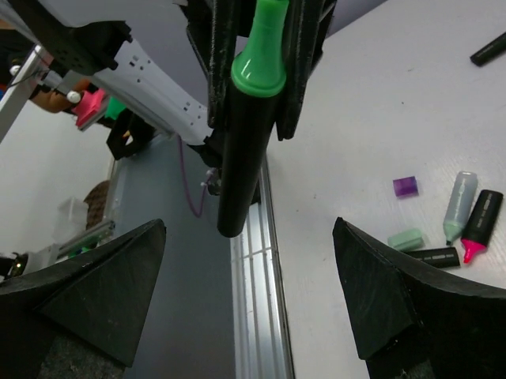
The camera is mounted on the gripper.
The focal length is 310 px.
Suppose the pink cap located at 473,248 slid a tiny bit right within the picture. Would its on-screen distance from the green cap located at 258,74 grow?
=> yes
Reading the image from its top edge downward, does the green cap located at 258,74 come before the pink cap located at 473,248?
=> yes
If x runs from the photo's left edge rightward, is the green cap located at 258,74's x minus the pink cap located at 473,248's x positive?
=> no
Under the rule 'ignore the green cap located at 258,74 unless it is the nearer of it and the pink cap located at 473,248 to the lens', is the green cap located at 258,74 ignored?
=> no
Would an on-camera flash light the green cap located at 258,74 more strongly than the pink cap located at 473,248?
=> yes
